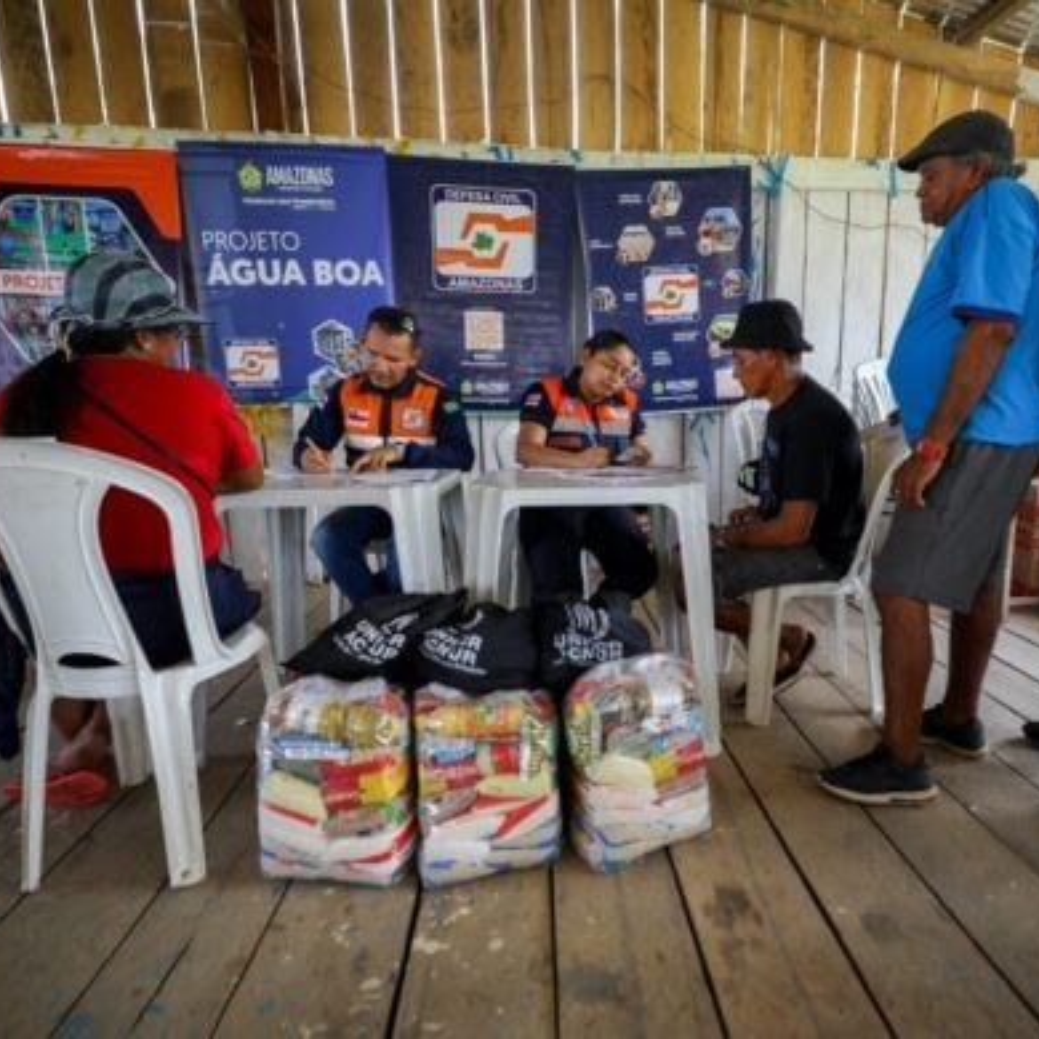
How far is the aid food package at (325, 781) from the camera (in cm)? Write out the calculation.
Edges: (334, 680), (336, 882)
True size ≈ 37.2 cm
Size in pixels = √((336 − 334)² + (882 − 680)²) = 202 px
Focal length ≈ 720 px
Distance from the camera = focal length × true size ÷ size in pixels = 720 × 37.2 ÷ 202 = 132.6 cm
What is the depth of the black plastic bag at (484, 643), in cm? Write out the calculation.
Edges: (415, 649), (537, 649)
True size ≈ 24.3 cm
Size in pixels = 537 − 415 = 122 px
Distance from the camera = focal length × true size ÷ size in pixels = 720 × 24.3 ÷ 122 = 143.4 cm
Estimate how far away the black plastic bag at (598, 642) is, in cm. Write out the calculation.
Edges: (539, 680), (647, 627)
True size ≈ 25.1 cm
Size in pixels = √((647 − 539)² + (680 − 627)²) = 120 px
Distance from the camera = focal length × true size ÷ size in pixels = 720 × 25.1 ÷ 120 = 150.6 cm
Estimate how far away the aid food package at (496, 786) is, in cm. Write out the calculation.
Edges: (436, 684), (436, 888)
True size ≈ 38.2 cm
Size in pixels = 888 − 684 = 204 px
Distance from the camera = focal length × true size ÷ size in pixels = 720 × 38.2 ÷ 204 = 134.8 cm
